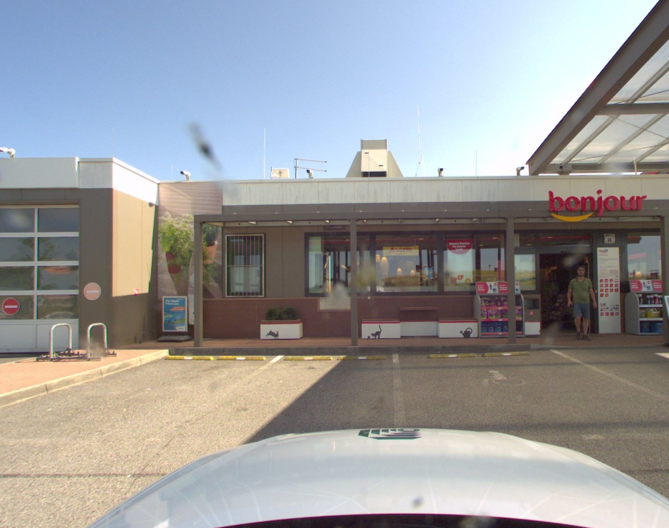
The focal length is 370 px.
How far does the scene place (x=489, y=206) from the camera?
33.0ft

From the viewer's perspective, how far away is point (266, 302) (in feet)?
34.9

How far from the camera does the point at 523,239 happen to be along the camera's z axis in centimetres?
1255

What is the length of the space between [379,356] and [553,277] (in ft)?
32.4

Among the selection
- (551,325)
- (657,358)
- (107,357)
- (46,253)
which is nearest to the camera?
(657,358)

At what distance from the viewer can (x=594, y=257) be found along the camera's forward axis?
31.2 feet

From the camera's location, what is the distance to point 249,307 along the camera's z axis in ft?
35.1

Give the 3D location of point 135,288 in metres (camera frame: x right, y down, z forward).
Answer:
(-4.90, 0.65, 10.15)

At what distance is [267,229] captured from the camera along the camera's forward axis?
1085 centimetres

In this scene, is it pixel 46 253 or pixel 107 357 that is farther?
pixel 46 253

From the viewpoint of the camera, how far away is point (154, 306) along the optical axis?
35.8 feet

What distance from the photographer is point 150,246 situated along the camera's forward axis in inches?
430

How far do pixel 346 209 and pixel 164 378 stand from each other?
6.08 metres

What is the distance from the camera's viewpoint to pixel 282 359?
7.93 meters

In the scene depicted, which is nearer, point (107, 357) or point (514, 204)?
point (107, 357)

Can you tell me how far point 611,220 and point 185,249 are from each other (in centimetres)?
1183

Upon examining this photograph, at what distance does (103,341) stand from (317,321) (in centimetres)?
493

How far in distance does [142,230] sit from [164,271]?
3.99 ft

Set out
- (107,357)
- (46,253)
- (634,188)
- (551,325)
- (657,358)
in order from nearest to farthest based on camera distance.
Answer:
(657,358)
(107,357)
(634,188)
(551,325)
(46,253)

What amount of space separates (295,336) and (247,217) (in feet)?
10.5

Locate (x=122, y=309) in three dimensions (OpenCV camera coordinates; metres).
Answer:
(-4.98, 1.11, 9.72)

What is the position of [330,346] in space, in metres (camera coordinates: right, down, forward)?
(-0.05, 1.87, 8.61)
